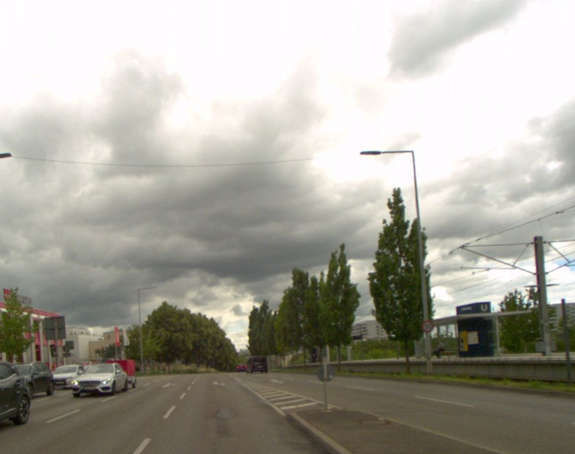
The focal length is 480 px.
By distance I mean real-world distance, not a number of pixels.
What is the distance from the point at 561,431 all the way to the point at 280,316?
50.5 metres

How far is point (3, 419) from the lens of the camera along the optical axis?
9219 mm

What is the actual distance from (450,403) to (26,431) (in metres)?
11.7

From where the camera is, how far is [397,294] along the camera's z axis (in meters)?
27.0

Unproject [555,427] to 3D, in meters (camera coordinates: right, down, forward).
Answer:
(5.25, 3.97, 9.85)

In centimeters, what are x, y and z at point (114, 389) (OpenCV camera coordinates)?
(-739, 676, 1903)

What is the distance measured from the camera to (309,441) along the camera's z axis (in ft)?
26.7

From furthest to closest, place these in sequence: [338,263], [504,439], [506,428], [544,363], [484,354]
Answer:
[338,263]
[484,354]
[544,363]
[506,428]
[504,439]

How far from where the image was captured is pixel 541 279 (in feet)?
93.8

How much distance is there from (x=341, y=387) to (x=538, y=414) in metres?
10.7

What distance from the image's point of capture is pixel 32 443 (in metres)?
8.36

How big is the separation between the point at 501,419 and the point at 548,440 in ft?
8.72

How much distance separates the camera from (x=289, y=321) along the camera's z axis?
48.1 m

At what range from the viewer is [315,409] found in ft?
44.0

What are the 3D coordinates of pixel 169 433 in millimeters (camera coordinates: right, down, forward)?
(-2503, 4320, 9465)

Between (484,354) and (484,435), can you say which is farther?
(484,354)

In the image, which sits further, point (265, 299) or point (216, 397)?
point (265, 299)

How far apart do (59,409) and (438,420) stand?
38.5ft

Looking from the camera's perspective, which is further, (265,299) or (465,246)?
(265,299)

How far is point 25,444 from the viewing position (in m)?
8.25

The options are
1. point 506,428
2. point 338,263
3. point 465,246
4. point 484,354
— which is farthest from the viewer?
point 338,263

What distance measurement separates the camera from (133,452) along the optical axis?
756 cm

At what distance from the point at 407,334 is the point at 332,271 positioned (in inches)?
500
